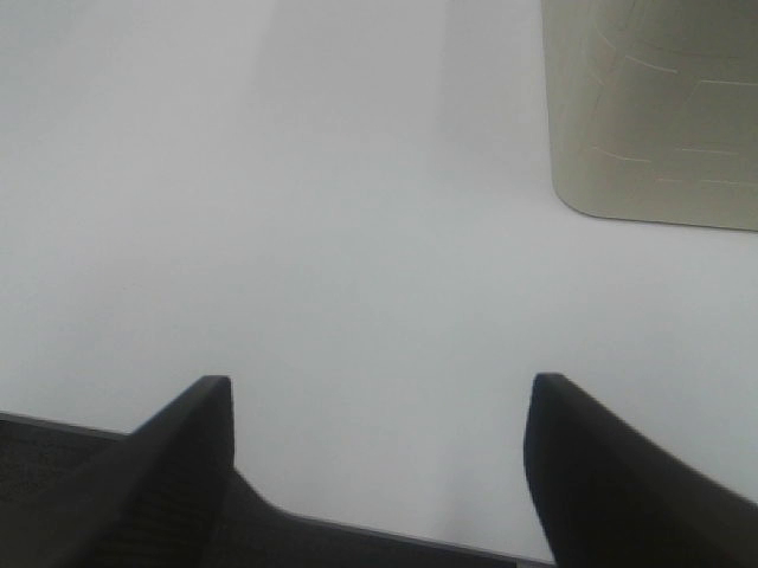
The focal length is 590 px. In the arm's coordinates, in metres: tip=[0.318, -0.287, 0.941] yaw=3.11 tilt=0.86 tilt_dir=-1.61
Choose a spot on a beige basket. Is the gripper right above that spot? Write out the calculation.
Beige basket: at (651, 107)
Where the gripper would land: (360, 519)
Gap right in the picture ≈ 0.151 m
Gap up in the picture ≈ 0.195 m
Picture right, in the arm's axes = (cos(yaw), sin(yaw)) = (cos(3.11), sin(3.11)) = (-1.000, 0.032)
Picture up, in the arm's axes = (-sin(yaw), cos(yaw)) = (-0.032, -1.000)
Move = gap right * picture right + gap up * picture up = 0.151 * (-1.000, 0.032) + 0.195 * (-0.032, -1.000) = (-0.157, -0.190) m
New position = tip + move = (0.318, -0.287) + (-0.157, -0.190) = (0.161, -0.477) m
Length of the move = sqrt((-0.157)^2 + (-0.190)^2) = 0.246 m
Lined up (within 0.02 m)? 0.246 >= 0.02, so no
